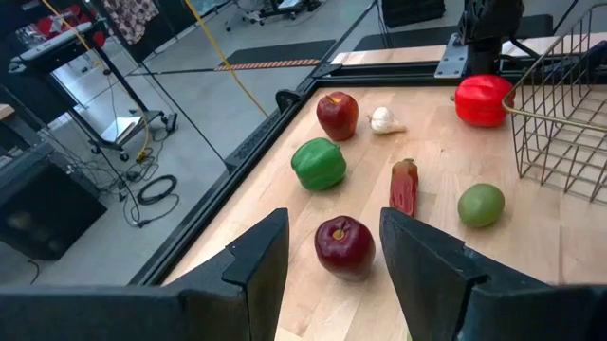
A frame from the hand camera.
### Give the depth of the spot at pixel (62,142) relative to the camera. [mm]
2639 mm.

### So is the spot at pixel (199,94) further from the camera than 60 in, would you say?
Yes.

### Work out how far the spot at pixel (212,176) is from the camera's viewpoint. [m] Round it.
2.15 m.

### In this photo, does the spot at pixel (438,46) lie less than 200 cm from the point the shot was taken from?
Yes.

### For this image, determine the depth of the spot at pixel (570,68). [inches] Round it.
21 in.

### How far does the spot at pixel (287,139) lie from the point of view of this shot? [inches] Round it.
26 in.

